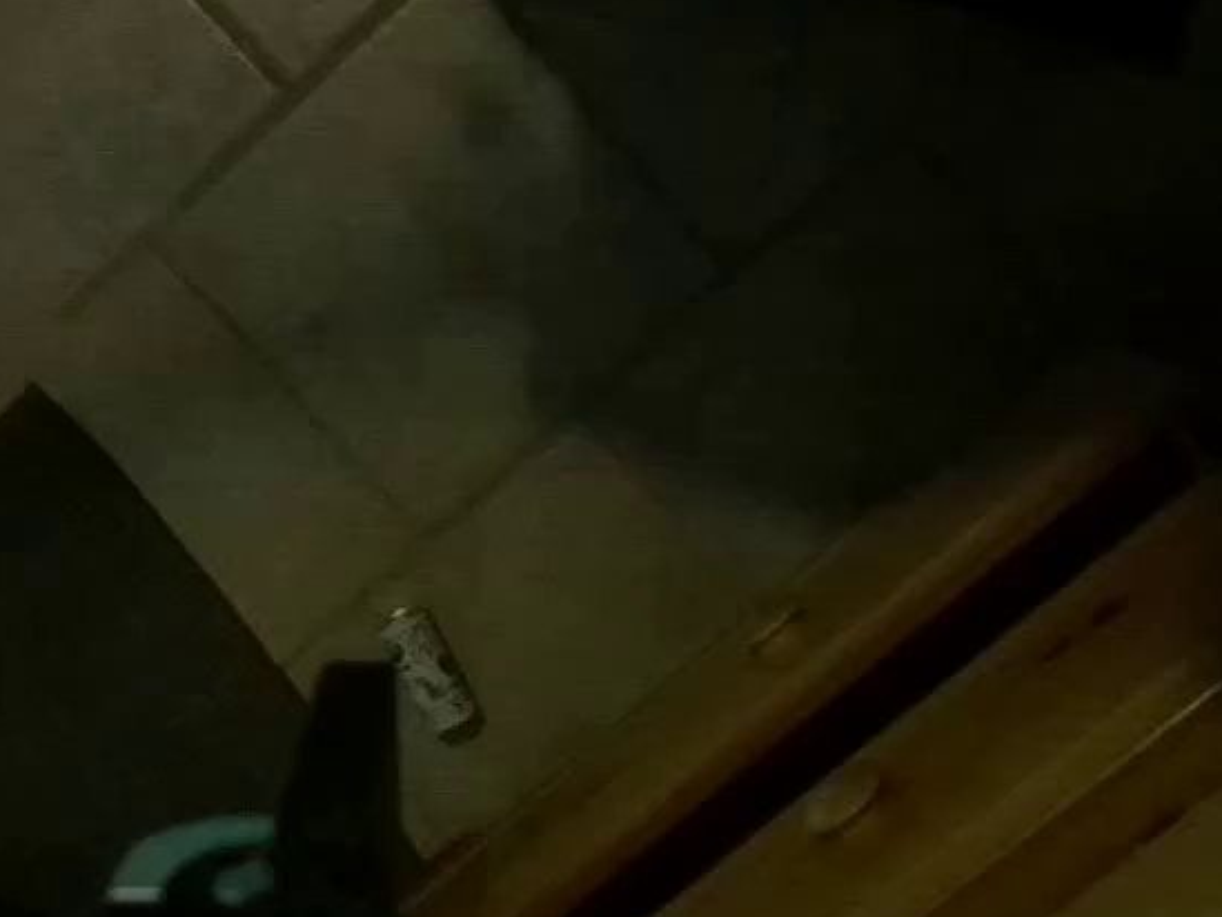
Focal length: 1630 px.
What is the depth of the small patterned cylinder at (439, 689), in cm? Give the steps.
Physical size ≈ 11.5 cm
Edges: (397, 606), (465, 741)
Size in pixels = √((465 − 397)² + (741 − 606)²) = 151 px
Depth = focal length × physical size ÷ size in pixels = 1630 × 11.5 ÷ 151 = 124.1 cm
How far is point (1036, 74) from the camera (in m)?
1.12
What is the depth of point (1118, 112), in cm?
111.8
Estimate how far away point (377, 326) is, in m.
1.20
